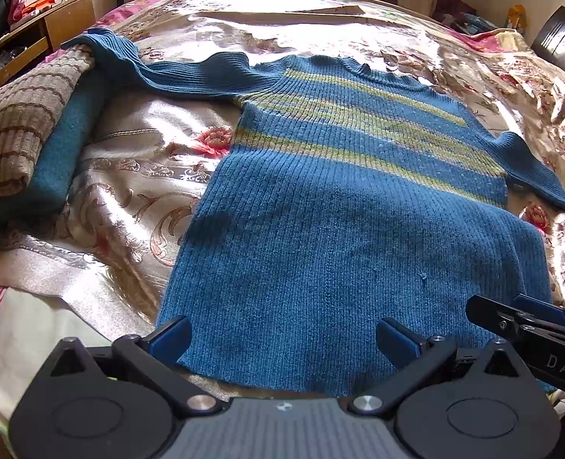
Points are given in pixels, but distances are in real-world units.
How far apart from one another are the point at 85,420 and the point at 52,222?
0.25 metres

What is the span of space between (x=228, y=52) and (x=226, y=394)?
14.91 inches

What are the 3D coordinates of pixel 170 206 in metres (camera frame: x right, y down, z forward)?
(-0.090, -0.020, 0.214)

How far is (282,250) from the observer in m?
0.20

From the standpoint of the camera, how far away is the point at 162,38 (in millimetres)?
405

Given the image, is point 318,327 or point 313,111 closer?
point 318,327

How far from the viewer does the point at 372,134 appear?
28.8 centimetres

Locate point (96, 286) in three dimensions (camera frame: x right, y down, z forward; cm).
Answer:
(-12.8, 3.6, 16.1)

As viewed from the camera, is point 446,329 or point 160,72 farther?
point 160,72

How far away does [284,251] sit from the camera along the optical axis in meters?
0.20

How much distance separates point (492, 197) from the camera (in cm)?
26.7

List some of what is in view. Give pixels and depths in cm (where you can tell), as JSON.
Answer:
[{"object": "folded tan striped garment", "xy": [21, 129]}, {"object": "shiny floral bedspread", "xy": [137, 203], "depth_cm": 21.3}, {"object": "blue ribbed sweater", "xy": [343, 225], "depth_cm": 20.7}, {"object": "wooden cabinet", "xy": [46, 28]}]

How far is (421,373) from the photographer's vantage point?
67 millimetres

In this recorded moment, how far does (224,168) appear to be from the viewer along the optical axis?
0.740ft

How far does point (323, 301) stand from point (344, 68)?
35.2 cm

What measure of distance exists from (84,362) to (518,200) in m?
0.45

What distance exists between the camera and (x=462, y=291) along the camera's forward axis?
17.8cm

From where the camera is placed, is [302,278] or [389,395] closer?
[389,395]
